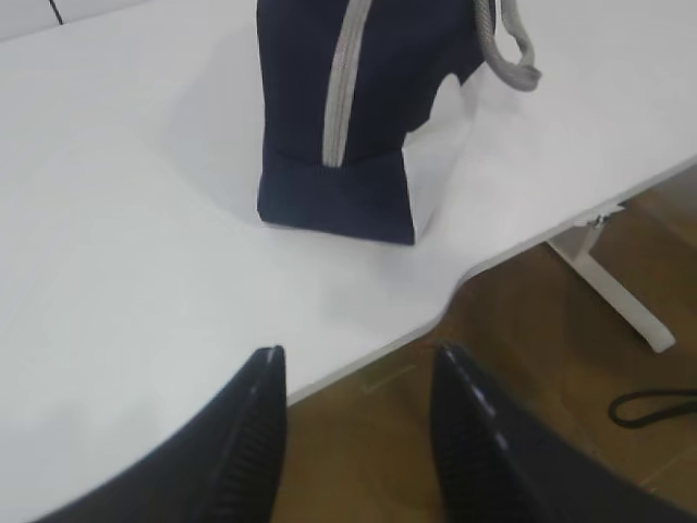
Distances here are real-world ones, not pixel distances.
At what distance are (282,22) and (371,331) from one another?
220 mm

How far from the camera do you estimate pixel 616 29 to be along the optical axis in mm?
629

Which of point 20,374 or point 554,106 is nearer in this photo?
point 20,374

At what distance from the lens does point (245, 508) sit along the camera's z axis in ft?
0.269

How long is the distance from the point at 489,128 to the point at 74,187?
0.399 m

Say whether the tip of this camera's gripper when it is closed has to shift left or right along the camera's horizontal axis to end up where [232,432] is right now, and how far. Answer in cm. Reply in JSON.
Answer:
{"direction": "left", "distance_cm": 2.0}

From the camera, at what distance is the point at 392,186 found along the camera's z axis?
0.432 meters

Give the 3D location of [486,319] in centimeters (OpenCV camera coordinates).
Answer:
(33.2, 18.3, 130.0)

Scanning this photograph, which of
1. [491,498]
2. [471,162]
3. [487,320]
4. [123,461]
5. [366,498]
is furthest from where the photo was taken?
[487,320]

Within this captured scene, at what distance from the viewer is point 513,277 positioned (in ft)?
4.520

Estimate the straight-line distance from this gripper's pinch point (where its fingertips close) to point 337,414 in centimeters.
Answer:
107.4

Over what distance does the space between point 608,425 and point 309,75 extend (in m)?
1.088

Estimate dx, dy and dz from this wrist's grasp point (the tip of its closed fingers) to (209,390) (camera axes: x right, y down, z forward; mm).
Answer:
(-99, 70, 254)

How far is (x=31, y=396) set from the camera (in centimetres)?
37.4

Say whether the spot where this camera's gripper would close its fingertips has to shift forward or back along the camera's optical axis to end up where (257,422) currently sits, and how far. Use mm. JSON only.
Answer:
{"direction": "back", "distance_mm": 30}

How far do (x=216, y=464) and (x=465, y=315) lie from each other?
4.203ft

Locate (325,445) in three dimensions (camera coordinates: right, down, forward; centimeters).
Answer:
(-4.9, 41.2, 110.4)

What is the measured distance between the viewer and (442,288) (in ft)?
1.378

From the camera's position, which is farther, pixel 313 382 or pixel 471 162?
pixel 471 162

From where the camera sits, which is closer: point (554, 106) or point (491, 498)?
point (491, 498)

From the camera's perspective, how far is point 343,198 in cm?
42.1

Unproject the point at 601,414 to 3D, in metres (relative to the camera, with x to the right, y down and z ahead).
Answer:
(0.537, 0.362, 1.150)

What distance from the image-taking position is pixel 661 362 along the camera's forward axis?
1.223 metres

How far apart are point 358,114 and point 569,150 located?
0.248m

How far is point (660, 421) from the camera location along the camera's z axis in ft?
3.736

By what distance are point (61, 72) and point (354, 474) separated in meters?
0.863

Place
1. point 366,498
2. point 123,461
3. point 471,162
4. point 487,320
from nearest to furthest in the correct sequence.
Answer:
point 123,461 → point 471,162 → point 366,498 → point 487,320
